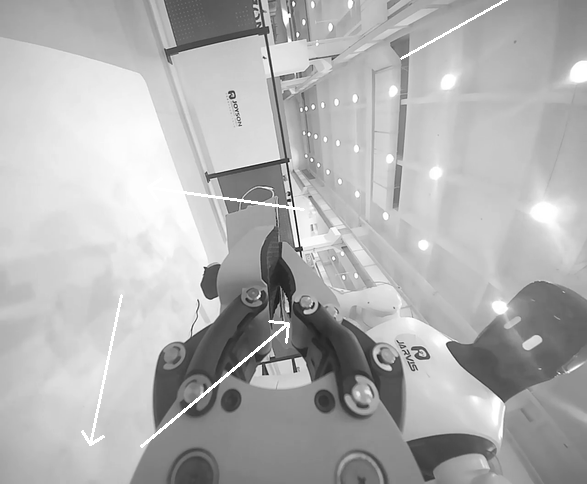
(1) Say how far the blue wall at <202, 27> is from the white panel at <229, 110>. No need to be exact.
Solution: approx. 0.9 metres
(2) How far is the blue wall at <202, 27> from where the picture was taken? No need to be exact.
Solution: approx. 2.2 metres
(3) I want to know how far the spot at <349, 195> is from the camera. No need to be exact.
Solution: approx. 7.1 metres
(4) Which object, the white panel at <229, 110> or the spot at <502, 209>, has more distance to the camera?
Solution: the spot at <502, 209>
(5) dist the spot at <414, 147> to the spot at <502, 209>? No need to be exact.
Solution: approx. 2.1 metres
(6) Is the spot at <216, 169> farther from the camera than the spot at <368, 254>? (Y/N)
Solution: N
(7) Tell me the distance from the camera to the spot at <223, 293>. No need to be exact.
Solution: approx. 0.1 metres
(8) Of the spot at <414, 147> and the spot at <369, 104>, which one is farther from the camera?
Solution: the spot at <369, 104>
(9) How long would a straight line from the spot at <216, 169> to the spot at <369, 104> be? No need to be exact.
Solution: approx. 4.5 metres
